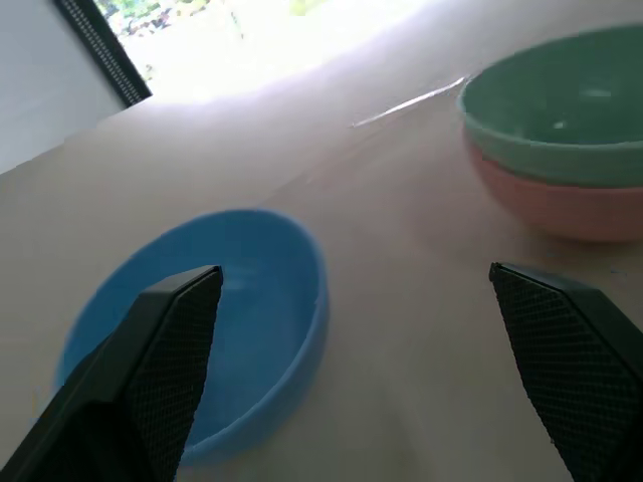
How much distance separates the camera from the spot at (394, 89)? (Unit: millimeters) 373
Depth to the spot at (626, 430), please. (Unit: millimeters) 60
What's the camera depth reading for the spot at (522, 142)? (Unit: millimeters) 162
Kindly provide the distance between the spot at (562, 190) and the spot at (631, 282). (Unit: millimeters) 54
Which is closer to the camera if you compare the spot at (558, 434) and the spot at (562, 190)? spot at (558, 434)
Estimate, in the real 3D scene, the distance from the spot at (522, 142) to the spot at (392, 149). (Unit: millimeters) 150
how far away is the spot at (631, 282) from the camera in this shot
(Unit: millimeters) 172
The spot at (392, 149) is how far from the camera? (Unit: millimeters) 306
